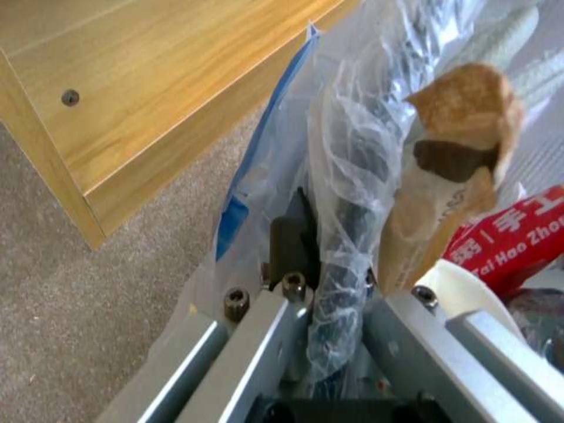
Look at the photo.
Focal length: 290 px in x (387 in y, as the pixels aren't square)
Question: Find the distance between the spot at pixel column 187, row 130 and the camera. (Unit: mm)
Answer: 315

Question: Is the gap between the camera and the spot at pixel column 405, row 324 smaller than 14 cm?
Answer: Yes

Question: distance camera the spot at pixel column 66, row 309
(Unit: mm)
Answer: 296

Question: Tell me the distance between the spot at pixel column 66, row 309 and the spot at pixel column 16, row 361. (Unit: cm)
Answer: 4.9

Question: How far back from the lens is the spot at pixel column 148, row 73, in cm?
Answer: 29.9

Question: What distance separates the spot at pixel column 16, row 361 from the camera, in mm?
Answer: 273

